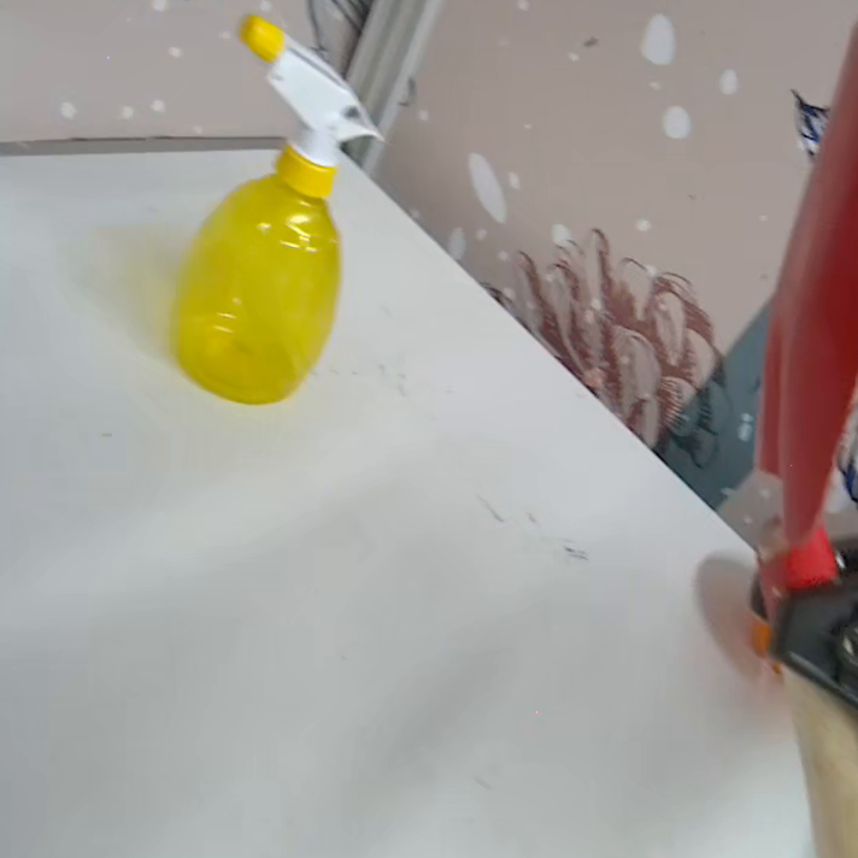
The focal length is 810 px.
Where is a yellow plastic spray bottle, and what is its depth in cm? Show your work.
Pixel: (265, 259)
Opposite edges: (232, 398), (317, 55)
Span in the image = √((317 − 232)² + (398 − 55)²) = 353 px
Real span ≈ 18.4 cm
Depth = focal length × real span / span in the image = 810 × 18.4 / 353 = 42.2 cm
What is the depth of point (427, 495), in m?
0.53
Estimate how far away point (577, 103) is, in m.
0.73
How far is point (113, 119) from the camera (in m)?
0.64
